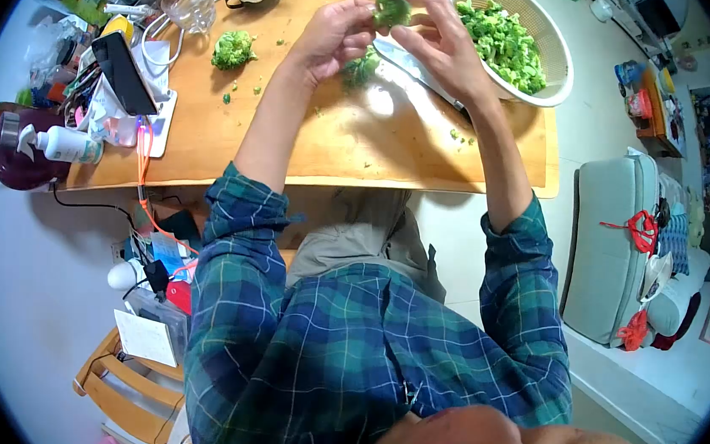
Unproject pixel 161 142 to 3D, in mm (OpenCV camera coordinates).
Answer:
(-300, -119, 308)

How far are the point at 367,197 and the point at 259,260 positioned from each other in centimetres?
25.1

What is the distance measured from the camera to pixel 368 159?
1.130 ft

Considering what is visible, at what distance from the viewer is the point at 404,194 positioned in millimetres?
526

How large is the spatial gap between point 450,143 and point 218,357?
1.285 ft

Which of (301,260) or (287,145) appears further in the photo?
(301,260)

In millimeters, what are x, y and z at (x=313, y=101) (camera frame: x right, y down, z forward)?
(-57, -165, 329)

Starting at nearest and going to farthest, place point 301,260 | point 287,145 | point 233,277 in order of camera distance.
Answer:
point 233,277 → point 287,145 → point 301,260

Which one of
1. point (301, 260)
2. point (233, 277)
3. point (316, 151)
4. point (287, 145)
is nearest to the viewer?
point (233, 277)

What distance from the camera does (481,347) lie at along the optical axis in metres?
0.276

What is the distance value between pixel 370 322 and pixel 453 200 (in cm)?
91.6

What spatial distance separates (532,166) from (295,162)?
15.19 inches

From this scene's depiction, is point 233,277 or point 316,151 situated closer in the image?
point 233,277

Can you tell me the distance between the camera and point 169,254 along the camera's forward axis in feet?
1.918

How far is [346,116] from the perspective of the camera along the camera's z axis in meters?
0.338

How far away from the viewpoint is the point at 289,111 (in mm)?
261

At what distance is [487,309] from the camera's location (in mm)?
329

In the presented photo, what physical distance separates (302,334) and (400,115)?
1.022ft

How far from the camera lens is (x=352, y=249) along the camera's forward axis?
49.7 centimetres

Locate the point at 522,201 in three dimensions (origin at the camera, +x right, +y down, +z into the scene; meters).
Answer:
(0.202, -0.023, 0.268)

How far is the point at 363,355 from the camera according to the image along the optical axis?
268 millimetres

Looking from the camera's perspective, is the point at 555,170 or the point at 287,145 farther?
the point at 555,170

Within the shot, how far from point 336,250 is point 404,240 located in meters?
0.150
